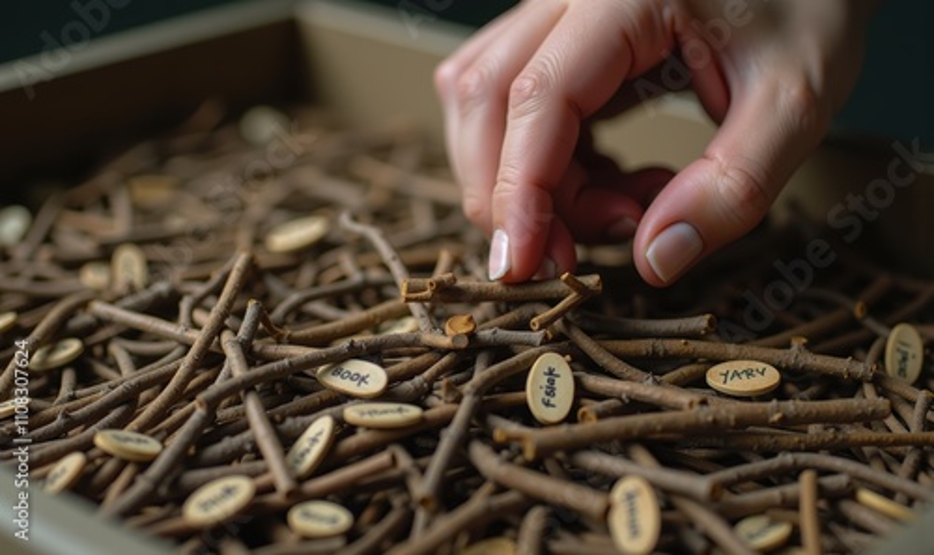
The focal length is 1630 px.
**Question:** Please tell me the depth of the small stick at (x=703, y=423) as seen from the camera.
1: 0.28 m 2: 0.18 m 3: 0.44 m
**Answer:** 3

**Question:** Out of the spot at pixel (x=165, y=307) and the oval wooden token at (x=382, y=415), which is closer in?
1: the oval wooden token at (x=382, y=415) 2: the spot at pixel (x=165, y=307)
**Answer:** 1

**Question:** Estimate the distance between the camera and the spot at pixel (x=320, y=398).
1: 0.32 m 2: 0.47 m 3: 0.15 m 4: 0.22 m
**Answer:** 2

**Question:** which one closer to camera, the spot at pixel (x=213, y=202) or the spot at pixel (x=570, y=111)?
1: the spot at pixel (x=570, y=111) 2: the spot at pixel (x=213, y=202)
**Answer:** 1

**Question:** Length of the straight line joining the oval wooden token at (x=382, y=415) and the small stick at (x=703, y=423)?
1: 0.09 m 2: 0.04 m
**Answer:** 1

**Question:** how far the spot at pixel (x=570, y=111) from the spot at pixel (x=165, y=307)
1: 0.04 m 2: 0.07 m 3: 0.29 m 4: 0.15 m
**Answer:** 4

